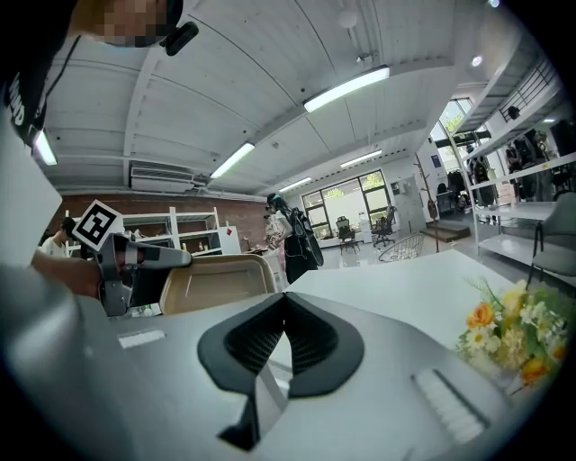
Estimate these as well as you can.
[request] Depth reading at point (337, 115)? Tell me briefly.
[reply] About 2.02 metres.
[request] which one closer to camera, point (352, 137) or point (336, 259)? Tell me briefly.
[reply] Point (352, 137), it seems.
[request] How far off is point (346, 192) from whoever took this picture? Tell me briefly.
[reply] Approximately 4.58 metres.
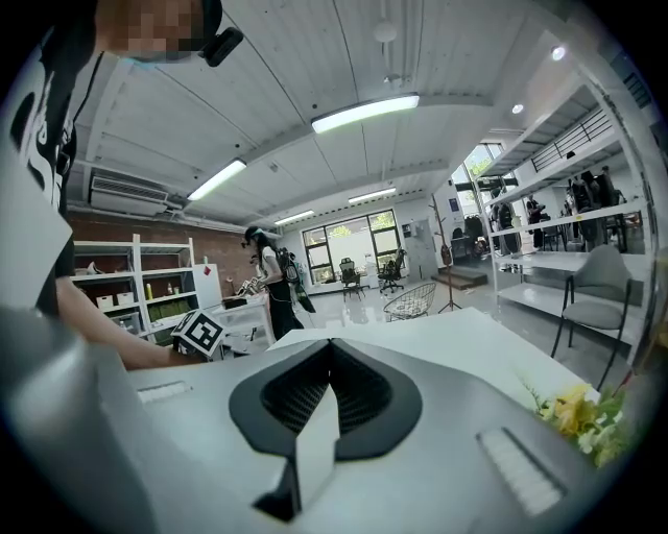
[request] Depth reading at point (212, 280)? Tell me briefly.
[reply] About 2.73 metres.
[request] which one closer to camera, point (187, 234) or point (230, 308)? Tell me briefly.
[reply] Point (230, 308), it seems.
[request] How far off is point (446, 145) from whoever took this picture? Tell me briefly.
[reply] Approximately 2.27 metres.
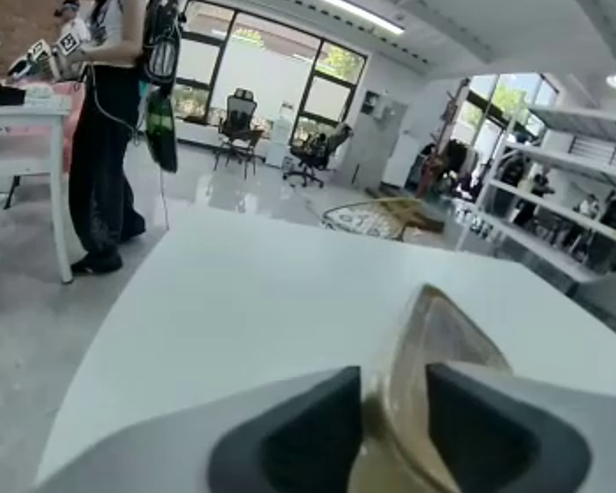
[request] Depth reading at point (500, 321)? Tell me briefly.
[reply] About 0.32 metres.
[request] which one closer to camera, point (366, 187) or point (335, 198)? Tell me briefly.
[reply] Point (335, 198), it seems.
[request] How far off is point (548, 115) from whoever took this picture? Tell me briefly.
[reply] Approximately 1.71 metres.
